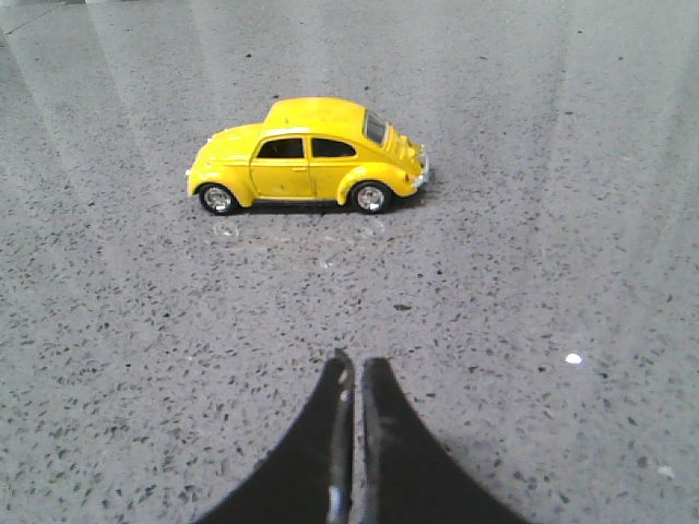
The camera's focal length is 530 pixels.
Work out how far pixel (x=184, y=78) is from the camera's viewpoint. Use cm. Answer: 39.4
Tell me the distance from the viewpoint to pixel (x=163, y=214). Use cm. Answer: 25.0
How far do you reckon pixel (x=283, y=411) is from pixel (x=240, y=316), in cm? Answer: 4.6
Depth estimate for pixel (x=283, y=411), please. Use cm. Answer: 15.9
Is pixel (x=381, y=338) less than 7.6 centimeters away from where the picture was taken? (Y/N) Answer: N
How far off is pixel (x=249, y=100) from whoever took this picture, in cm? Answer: 35.1
